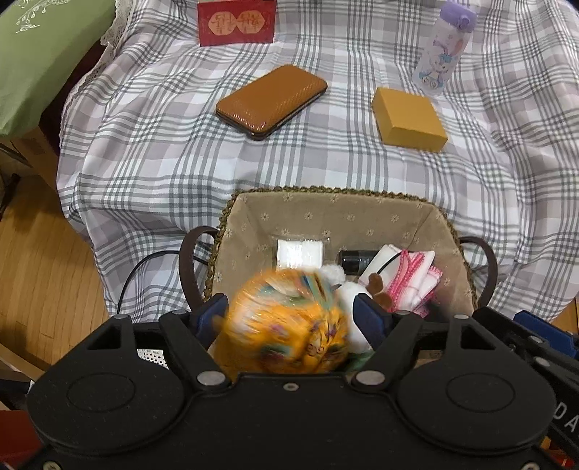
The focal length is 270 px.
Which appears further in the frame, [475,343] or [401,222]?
[401,222]

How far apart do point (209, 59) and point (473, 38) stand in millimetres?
499

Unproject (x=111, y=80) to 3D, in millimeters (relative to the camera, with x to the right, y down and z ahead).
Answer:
(-282, -243, 299)

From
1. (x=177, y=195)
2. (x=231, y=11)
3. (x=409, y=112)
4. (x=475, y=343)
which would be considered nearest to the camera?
(x=475, y=343)

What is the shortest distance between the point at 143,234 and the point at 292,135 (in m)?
0.217

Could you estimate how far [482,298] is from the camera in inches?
7.62

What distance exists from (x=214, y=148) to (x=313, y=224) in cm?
13.8

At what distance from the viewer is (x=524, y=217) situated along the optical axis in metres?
0.283

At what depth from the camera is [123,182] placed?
267 millimetres

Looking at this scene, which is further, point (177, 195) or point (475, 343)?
point (177, 195)

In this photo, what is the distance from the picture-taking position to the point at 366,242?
0.987 feet

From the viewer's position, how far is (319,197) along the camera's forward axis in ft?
0.879

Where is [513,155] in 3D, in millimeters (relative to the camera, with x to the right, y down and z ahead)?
(351, -128, 307)

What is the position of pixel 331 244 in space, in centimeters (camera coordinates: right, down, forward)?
(4.4, 1.0, 30.3)

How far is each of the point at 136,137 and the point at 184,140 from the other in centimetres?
7.1

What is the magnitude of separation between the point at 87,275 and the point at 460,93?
46.00 inches

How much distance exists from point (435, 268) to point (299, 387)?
0.777 ft

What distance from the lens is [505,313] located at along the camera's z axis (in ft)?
0.983

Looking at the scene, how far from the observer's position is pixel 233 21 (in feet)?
1.148

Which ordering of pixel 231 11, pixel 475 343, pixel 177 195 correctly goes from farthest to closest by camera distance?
1. pixel 231 11
2. pixel 177 195
3. pixel 475 343

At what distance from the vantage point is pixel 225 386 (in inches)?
2.28

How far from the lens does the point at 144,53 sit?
334 millimetres

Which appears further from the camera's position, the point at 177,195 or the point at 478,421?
the point at 177,195
